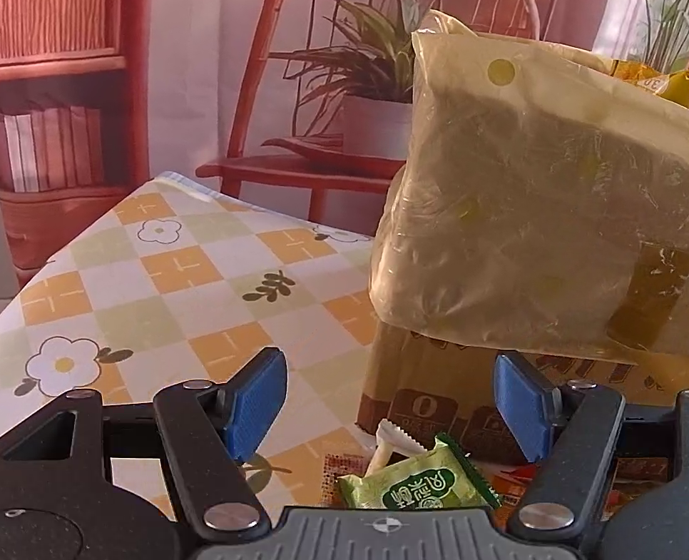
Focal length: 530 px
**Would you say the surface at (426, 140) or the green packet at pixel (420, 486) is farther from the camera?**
The green packet at pixel (420, 486) is farther.

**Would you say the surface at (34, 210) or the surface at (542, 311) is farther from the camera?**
The surface at (34, 210) is farther.

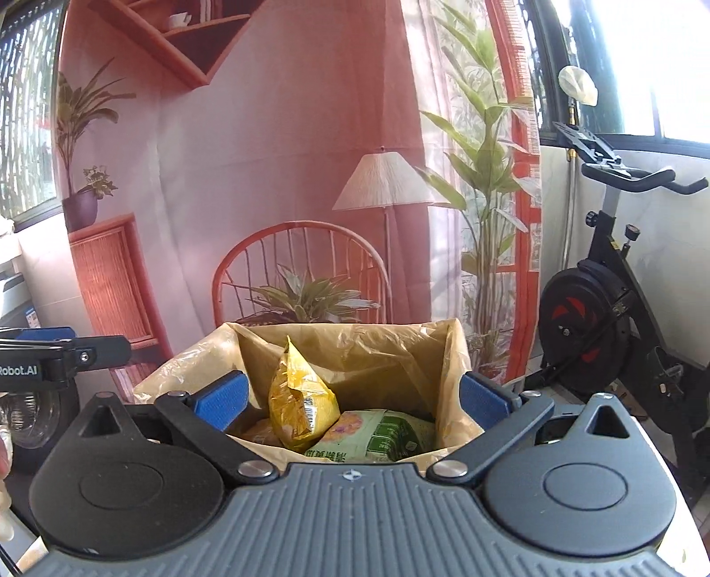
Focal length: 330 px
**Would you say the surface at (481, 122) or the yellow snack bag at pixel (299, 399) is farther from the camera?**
The surface at (481, 122) is farther.

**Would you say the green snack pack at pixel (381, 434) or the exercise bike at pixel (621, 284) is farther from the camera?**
The exercise bike is farther.

